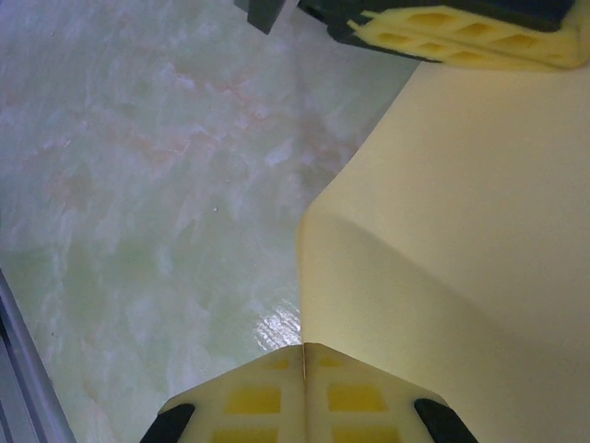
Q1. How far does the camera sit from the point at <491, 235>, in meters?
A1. 0.102 meters

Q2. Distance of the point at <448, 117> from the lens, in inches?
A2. 4.5 inches

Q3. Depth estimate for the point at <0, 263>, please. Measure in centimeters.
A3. 27.9 centimeters

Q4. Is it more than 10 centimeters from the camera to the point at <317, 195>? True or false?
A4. true

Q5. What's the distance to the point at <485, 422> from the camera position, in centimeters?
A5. 9.5 centimeters

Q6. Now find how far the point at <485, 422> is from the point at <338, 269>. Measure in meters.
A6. 0.060 meters

